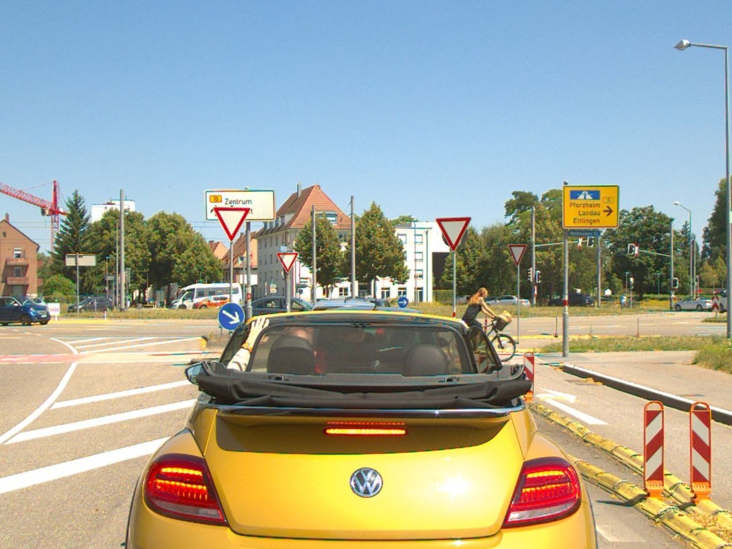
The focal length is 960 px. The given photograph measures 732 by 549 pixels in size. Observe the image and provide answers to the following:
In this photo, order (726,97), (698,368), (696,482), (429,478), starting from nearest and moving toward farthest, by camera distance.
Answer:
(429,478), (696,482), (698,368), (726,97)

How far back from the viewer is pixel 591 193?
1016 inches

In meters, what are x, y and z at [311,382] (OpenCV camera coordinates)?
(-0.21, 0.40, 3.73)

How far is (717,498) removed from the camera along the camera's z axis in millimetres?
7283

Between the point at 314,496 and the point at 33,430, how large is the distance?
29.6ft

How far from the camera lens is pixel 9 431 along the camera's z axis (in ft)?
38.5

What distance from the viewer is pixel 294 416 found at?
10.8 feet

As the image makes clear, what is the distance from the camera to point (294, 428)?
3441 mm

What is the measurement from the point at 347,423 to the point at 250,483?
1.27 feet

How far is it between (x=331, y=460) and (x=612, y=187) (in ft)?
77.4

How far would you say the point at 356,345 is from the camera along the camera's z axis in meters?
4.64

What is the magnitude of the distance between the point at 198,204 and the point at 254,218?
1509 mm

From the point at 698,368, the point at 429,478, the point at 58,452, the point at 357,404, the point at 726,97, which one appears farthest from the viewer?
the point at 726,97

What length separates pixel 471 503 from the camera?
3.22 metres

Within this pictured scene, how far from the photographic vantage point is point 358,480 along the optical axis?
10.8ft

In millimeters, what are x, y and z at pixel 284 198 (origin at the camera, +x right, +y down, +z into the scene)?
(-2157, -1933, 25617)

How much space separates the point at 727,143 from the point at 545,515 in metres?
32.1

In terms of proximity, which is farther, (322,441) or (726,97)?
(726,97)

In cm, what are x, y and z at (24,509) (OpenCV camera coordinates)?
(-249, 163, 702)

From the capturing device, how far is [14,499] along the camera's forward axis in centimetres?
742

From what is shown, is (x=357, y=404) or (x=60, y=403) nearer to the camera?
(x=357, y=404)

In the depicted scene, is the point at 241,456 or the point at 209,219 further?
the point at 209,219

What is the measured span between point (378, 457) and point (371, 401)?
0.81 feet
